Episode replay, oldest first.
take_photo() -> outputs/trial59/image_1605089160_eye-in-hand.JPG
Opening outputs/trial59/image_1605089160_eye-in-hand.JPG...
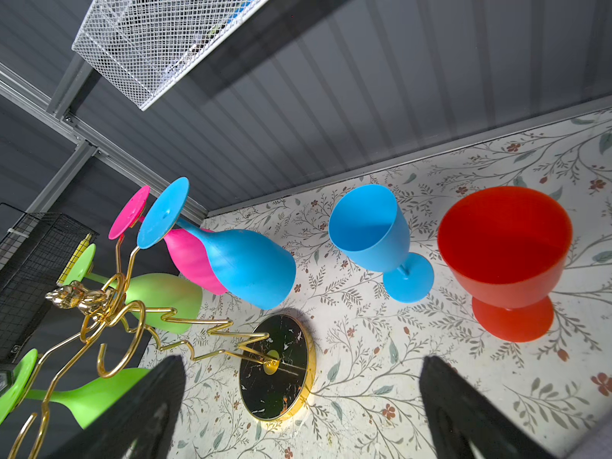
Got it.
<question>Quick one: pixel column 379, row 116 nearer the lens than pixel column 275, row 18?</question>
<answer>No</answer>
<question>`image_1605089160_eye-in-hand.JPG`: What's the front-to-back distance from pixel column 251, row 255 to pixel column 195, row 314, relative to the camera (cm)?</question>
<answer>13.1 centimeters</answer>
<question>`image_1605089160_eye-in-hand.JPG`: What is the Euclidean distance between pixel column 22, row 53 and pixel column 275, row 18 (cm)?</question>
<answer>58.6 centimeters</answer>
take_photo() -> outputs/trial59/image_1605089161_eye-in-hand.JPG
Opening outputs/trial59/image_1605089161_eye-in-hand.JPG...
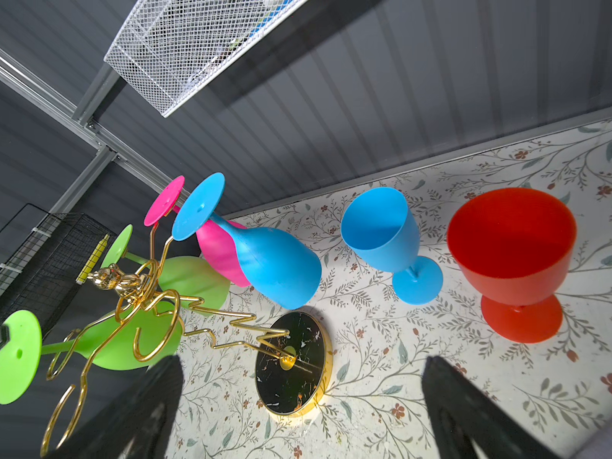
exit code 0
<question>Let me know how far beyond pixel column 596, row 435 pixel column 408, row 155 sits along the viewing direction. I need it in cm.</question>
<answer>30.7 centimeters</answer>
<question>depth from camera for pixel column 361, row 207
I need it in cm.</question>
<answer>33.9 centimeters</answer>
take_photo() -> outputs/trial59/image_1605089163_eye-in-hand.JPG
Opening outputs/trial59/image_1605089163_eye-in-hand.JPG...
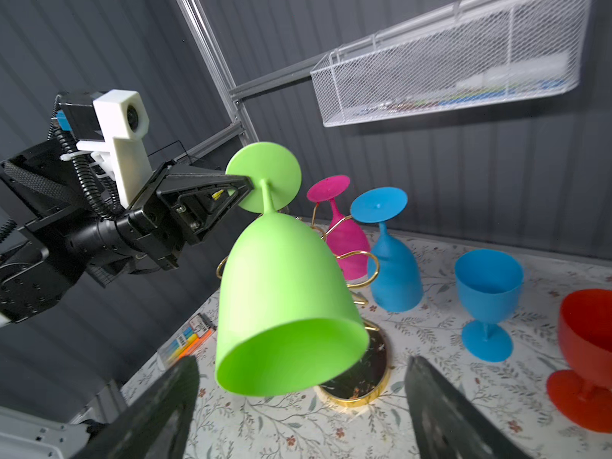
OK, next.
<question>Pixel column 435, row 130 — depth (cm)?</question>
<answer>55.6 centimeters</answer>
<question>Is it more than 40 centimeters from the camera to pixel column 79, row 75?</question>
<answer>Yes</answer>
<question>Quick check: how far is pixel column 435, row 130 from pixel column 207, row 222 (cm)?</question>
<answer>52.1 centimeters</answer>
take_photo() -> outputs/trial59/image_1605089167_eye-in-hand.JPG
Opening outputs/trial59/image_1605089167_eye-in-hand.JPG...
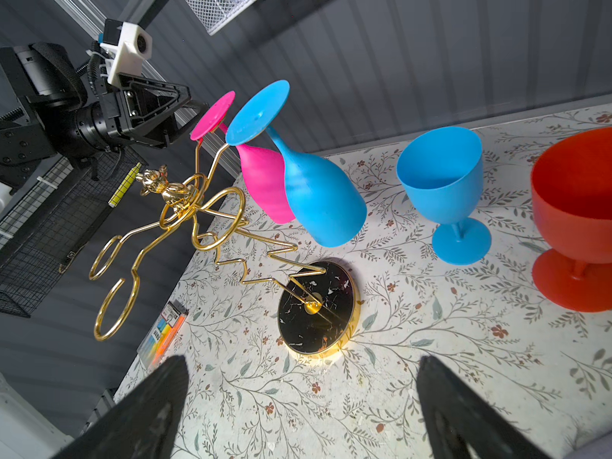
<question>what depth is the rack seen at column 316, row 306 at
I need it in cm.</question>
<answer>43.9 centimeters</answer>
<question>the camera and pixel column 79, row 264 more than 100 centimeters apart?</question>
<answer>No</answer>
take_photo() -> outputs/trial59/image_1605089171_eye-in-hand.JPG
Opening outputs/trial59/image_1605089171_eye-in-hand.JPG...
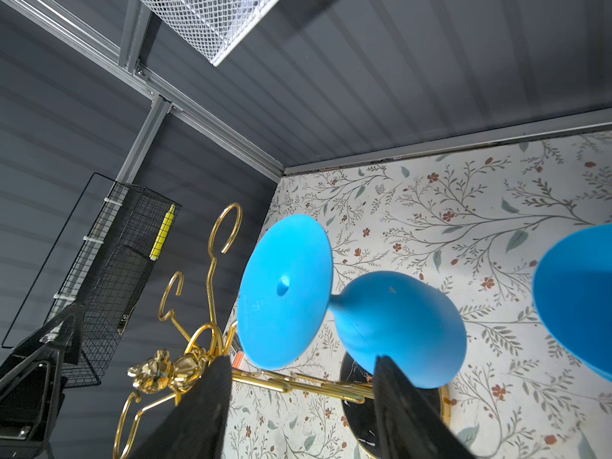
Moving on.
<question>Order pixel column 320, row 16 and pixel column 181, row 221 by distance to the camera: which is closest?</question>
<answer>Pixel column 320, row 16</answer>
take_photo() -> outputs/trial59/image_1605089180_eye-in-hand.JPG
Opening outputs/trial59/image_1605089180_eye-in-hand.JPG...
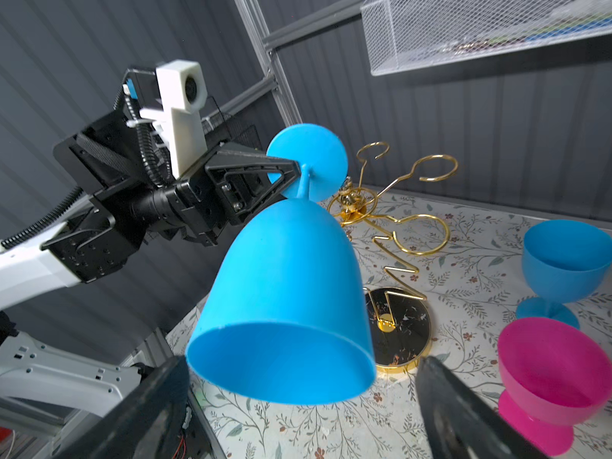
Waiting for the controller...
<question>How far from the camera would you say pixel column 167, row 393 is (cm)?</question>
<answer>8.1 centimeters</answer>
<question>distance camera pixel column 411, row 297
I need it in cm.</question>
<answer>51.3 centimeters</answer>
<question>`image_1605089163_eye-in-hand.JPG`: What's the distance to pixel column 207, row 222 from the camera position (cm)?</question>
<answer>25.7 centimeters</answer>
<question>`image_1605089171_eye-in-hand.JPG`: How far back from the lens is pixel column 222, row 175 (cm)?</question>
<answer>77.4 centimeters</answer>
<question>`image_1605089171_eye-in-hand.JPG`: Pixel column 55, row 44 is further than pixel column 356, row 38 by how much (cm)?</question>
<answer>17.3 centimeters</answer>
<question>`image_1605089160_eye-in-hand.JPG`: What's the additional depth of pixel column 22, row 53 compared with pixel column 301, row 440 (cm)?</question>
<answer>15.9 centimeters</answer>
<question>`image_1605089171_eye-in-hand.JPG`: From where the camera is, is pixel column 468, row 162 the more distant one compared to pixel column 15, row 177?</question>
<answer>No</answer>
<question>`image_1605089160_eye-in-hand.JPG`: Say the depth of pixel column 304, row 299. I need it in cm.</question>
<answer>49.1 centimeters</answer>
